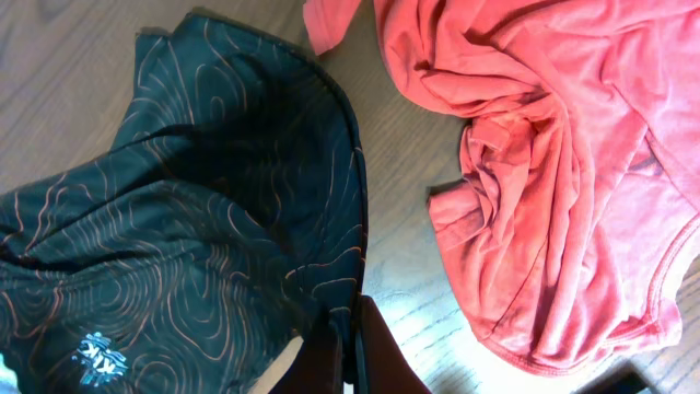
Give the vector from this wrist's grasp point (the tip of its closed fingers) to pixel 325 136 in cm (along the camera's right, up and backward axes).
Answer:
(-1.8, 8.7, -21.7)

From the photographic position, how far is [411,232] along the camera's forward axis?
326 millimetres

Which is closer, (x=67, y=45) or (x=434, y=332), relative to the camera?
(x=434, y=332)

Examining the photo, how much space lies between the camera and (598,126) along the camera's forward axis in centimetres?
28.0

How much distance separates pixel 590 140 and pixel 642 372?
0.202 m

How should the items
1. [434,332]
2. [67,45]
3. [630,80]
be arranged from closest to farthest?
1. [630,80]
2. [434,332]
3. [67,45]

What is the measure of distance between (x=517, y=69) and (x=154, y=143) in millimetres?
324

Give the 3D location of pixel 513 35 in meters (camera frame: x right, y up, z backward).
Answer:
(0.131, 0.125, -0.276)

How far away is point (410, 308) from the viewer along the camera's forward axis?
335mm

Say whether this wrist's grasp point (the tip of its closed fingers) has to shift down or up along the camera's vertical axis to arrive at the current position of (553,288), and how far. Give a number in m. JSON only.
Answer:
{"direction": "down", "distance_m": 0.042}

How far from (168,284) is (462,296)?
0.924 feet

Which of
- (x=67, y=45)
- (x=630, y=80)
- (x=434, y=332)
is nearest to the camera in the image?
(x=630, y=80)

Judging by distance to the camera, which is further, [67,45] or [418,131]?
[67,45]

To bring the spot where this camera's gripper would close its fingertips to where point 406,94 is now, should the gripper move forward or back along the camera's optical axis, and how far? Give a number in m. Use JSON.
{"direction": "forward", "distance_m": 0.193}

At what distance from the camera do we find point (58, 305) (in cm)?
36.2

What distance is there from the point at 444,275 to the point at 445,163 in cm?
10.2

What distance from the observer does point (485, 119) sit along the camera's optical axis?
0.909 ft

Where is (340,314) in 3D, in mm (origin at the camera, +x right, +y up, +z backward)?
(-1, -28, -84)

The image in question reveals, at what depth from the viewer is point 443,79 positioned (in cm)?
27.9

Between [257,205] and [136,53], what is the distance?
0.201 meters

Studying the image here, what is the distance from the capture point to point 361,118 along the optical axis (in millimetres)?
324

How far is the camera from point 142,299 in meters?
0.357

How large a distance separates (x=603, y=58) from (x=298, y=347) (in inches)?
14.80

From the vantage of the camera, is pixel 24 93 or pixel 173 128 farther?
pixel 24 93

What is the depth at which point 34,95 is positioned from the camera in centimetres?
40.2

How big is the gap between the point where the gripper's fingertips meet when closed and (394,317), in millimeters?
262

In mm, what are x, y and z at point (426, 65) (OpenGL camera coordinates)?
(66, 108, -295)
